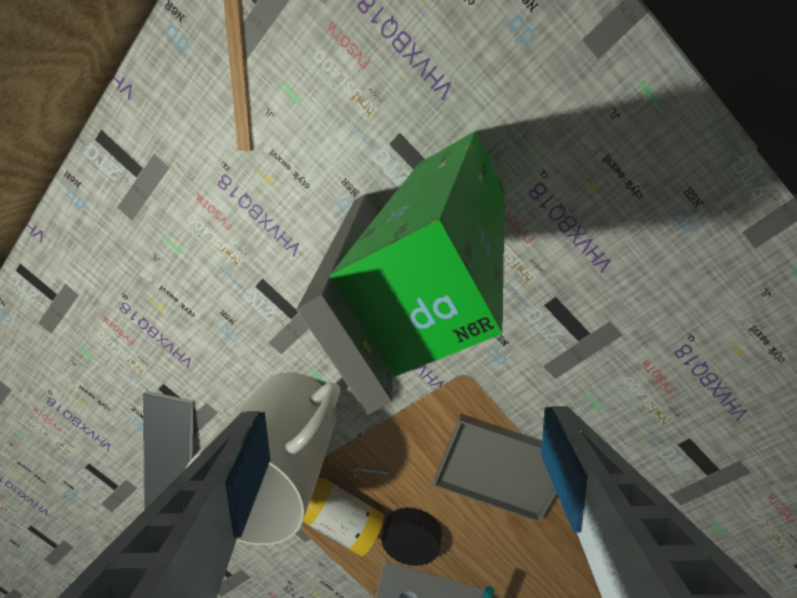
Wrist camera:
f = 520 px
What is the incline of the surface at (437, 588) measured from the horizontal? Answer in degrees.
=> 90°
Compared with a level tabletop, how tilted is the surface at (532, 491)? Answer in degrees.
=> 0°
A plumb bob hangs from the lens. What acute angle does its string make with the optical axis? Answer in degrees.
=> 27°
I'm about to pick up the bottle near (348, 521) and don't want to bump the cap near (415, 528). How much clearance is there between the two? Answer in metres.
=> 0.007 metres
